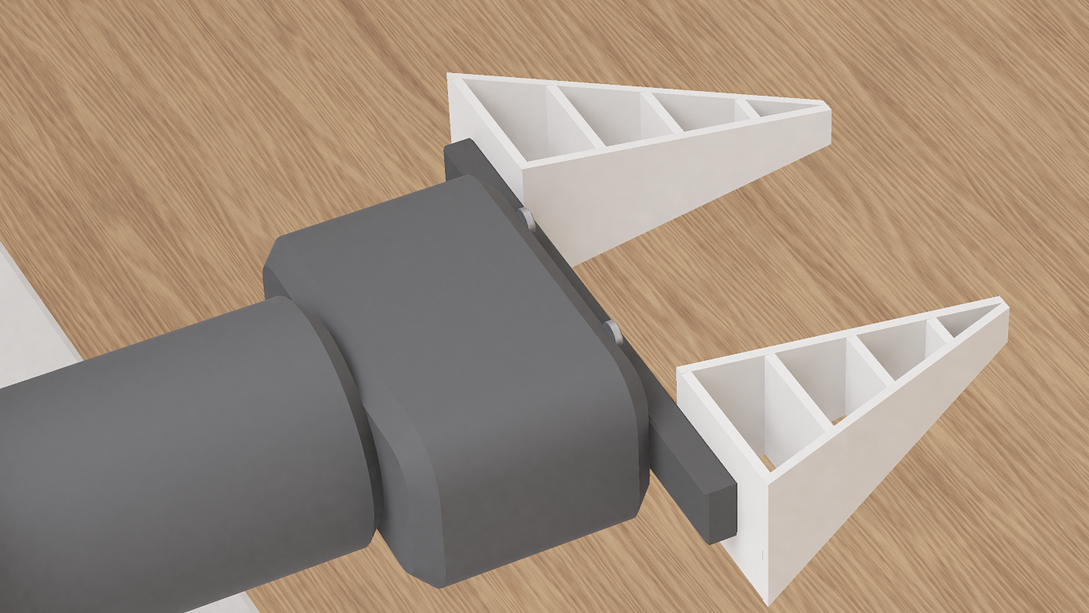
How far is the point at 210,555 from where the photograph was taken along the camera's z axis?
24.04 inches

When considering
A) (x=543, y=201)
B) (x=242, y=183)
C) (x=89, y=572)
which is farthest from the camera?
(x=242, y=183)

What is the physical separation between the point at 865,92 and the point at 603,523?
157.8 centimetres

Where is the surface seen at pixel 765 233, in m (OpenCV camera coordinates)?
(0.124, -0.041, 2.115)

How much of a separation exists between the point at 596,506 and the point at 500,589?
1327 millimetres

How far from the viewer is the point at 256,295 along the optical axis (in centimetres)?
209.8

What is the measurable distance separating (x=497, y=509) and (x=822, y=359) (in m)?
0.063

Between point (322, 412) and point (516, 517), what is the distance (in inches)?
1.44

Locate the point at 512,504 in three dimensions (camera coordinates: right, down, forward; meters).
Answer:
(-0.005, 0.033, 0.617)

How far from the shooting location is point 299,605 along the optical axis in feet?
6.384

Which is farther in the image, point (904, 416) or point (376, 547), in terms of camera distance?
point (376, 547)

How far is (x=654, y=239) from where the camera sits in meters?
2.115

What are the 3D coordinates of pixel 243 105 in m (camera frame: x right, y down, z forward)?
(-0.177, -0.118, 2.204)

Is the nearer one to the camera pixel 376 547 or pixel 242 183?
pixel 376 547

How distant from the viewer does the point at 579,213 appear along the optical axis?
0.676 metres

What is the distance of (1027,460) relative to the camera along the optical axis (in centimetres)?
199.2

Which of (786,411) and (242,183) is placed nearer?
(786,411)

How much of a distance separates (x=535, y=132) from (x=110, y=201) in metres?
1.481

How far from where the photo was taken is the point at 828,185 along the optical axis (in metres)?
2.139

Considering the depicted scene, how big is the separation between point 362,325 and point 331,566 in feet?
4.410

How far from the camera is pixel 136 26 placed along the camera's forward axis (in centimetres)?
225.5

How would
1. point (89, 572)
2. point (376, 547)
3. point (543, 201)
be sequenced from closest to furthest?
point (89, 572) → point (543, 201) → point (376, 547)

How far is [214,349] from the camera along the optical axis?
617 mm
